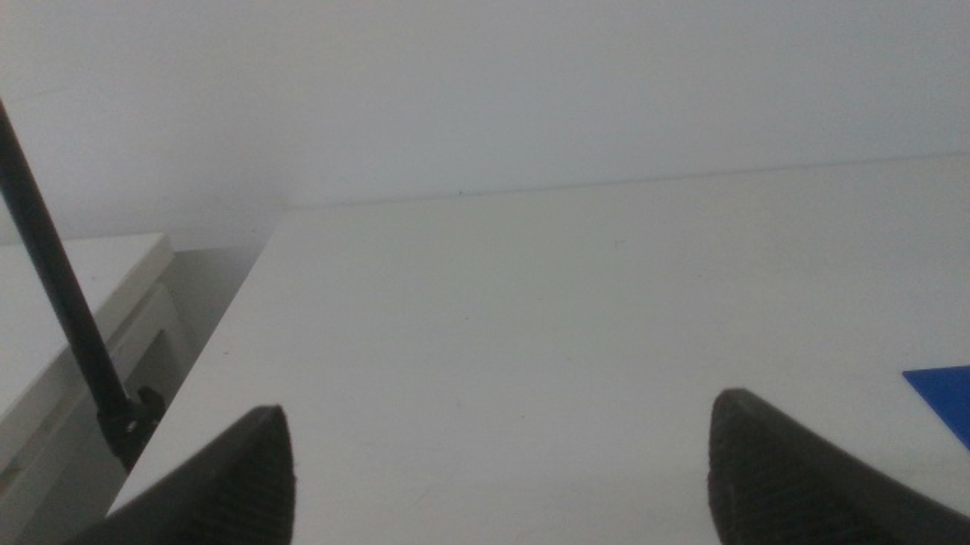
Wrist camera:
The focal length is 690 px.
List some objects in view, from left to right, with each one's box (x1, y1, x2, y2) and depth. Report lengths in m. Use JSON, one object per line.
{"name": "white table", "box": [0, 235, 192, 543], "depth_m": 0.436}
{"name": "black metal pole", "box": [0, 101, 164, 471], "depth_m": 0.453}
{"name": "white table", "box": [115, 157, 970, 545], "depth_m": 0.406}
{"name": "blue flat sheet", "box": [903, 366, 970, 450], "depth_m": 0.351}

